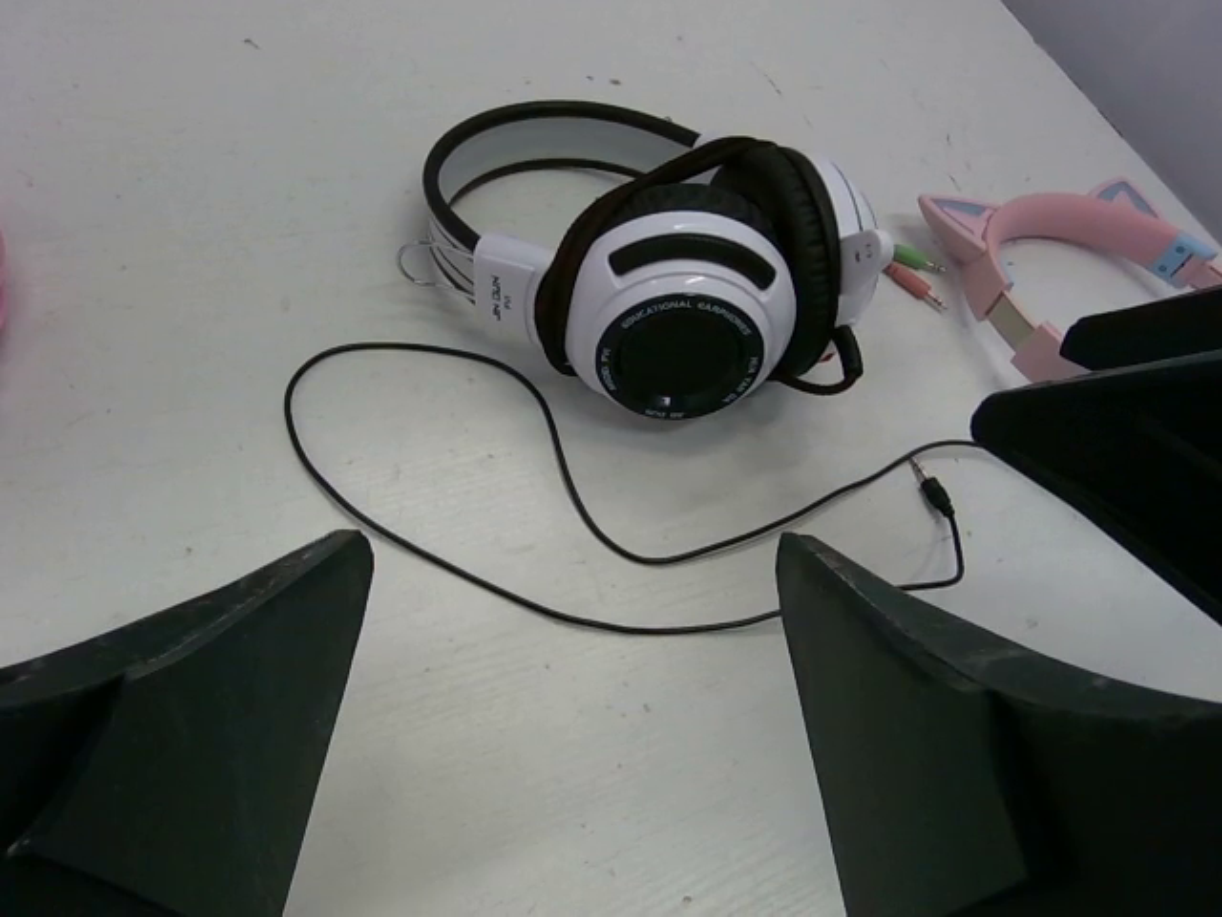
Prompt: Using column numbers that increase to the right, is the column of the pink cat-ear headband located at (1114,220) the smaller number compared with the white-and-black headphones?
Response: no

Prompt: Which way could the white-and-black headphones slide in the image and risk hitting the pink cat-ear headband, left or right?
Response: right

